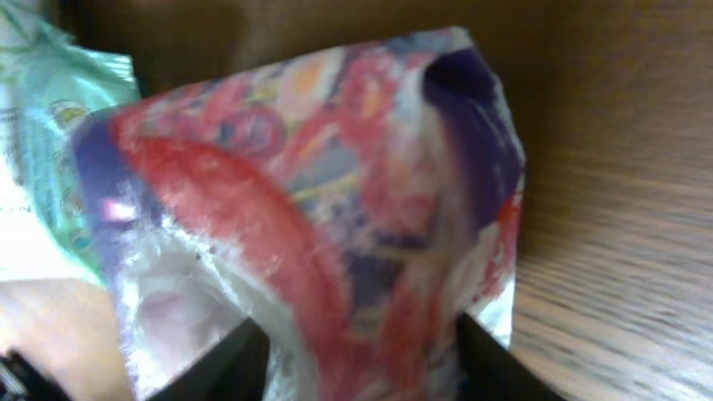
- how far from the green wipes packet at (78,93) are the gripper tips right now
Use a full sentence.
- The Euclidean distance from the gripper fingertips to the green wipes packet at (78,93) is 0.156 meters.
